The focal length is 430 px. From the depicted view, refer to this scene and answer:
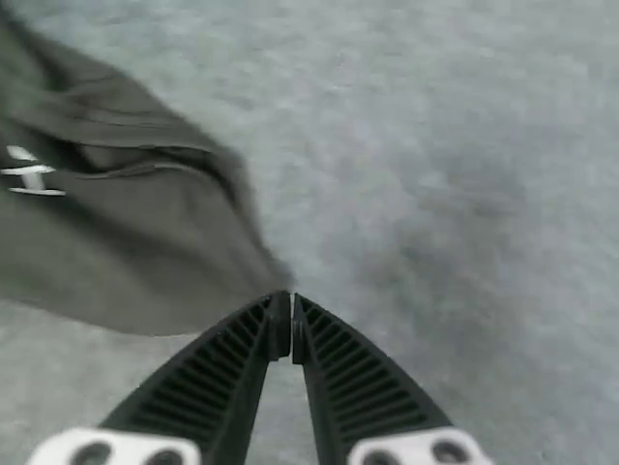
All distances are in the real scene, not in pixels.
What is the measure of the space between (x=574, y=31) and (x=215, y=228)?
0.23 m

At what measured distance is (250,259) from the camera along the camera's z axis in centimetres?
21.8

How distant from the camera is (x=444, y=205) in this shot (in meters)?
0.24

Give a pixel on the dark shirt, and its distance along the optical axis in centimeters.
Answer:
[116, 252], 20.6 centimeters

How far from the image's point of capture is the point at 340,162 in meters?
0.23

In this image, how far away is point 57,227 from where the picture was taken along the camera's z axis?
199 mm

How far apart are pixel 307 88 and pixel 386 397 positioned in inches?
6.85

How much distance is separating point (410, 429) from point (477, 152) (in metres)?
0.19

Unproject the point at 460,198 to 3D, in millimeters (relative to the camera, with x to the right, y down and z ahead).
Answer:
(78, -19, 239)

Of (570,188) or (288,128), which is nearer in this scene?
(288,128)

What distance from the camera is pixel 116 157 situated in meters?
0.21

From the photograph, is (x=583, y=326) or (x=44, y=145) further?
(x=583, y=326)

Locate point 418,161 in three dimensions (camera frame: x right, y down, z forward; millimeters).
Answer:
(54, -39, 235)

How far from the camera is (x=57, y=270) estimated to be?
200 millimetres

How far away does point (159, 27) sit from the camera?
0.21 m

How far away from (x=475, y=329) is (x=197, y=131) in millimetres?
180

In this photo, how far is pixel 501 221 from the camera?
24.3 cm

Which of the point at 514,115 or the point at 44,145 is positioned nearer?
the point at 44,145
